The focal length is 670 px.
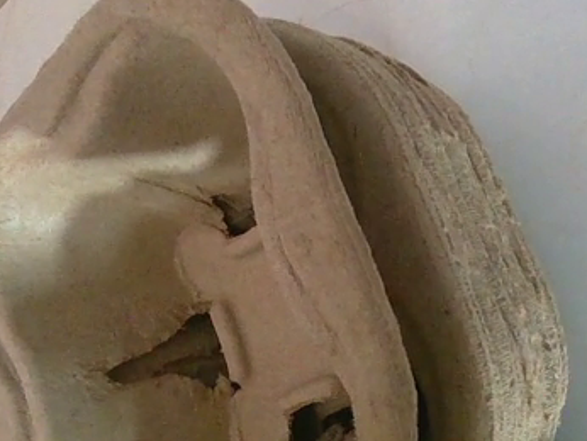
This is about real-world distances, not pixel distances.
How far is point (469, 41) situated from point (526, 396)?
0.10 meters

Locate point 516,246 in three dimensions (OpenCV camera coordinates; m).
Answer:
(0.041, 0.005, 0.120)

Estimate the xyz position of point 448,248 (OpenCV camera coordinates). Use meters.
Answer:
(0.023, 0.004, 0.095)

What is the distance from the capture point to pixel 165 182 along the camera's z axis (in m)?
0.14

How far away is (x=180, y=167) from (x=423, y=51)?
85mm

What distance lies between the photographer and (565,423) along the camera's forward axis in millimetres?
152

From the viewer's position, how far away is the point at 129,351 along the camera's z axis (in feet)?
0.47

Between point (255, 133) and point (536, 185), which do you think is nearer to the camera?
point (255, 133)

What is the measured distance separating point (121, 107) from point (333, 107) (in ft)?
0.13

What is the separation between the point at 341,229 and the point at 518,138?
0.330ft

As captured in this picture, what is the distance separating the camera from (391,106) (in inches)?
4.03

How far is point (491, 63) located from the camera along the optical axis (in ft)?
0.56

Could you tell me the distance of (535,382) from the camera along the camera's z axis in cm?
10.9

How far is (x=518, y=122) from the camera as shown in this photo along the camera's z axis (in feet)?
0.55

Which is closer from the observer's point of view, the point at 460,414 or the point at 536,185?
the point at 460,414

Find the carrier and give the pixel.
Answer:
[163, 277]

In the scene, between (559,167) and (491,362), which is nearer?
(491,362)

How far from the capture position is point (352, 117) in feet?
0.33
